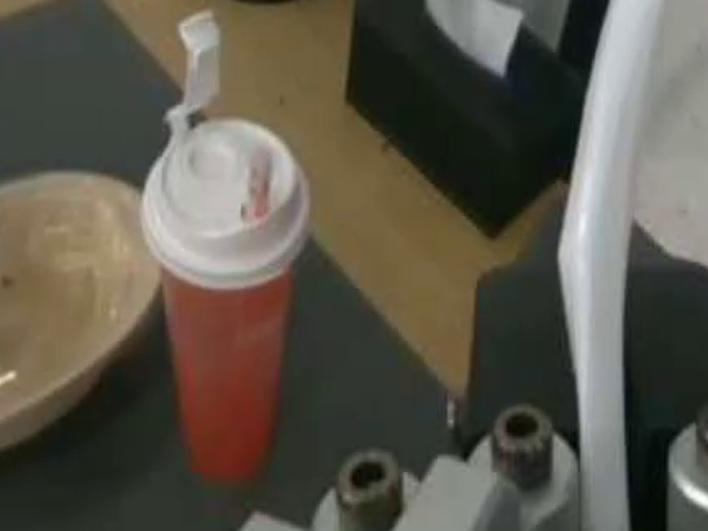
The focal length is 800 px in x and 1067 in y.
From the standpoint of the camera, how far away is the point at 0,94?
2.523 ft

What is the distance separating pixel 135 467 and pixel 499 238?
0.349 meters

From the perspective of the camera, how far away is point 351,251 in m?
0.720

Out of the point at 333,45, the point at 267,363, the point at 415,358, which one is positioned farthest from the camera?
the point at 333,45

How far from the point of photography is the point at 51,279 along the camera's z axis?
62.7cm

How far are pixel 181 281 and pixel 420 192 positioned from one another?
0.349 m

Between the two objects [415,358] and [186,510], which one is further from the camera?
[415,358]

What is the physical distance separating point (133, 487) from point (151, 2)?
437 mm

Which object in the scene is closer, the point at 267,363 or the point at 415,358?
the point at 267,363

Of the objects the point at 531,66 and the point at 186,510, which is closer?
the point at 186,510

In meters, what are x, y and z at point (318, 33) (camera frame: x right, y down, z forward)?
(-0.035, -0.190, 0.889)

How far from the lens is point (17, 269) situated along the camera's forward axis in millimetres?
624

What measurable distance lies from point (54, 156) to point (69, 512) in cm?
26.2

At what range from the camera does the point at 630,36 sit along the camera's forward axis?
0.103m

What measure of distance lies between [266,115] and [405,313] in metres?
0.221

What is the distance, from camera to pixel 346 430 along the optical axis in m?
0.621

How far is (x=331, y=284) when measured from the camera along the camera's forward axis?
0.695m

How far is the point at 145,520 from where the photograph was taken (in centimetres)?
56.9

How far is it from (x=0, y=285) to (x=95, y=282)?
6.3cm

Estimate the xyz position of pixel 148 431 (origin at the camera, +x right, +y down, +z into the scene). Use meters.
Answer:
(-0.137, 0.086, 0.604)

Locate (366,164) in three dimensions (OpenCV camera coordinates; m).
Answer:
(0.015, -0.072, 0.783)

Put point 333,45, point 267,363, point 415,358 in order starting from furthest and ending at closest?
1. point 333,45
2. point 415,358
3. point 267,363

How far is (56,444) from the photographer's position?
59.4 cm
